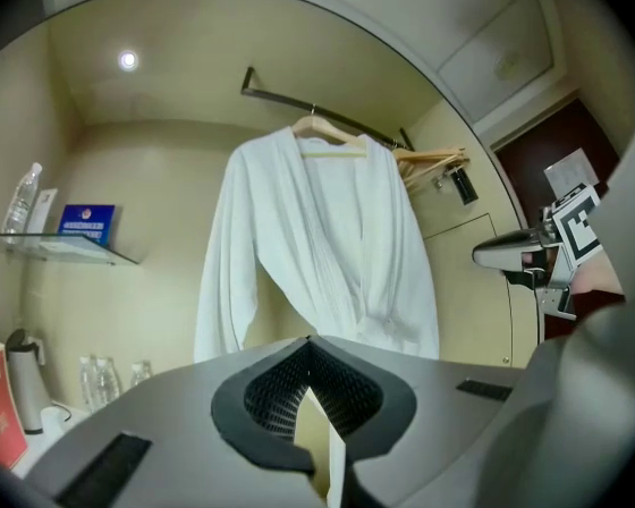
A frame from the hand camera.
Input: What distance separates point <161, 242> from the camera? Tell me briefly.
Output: Somewhere near 15.8 inches.
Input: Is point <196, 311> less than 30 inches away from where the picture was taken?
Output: Yes
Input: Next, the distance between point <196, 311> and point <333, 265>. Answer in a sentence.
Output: My estimate is 16.0 inches.
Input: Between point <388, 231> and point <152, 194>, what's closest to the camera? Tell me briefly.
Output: Looks like point <388, 231>.
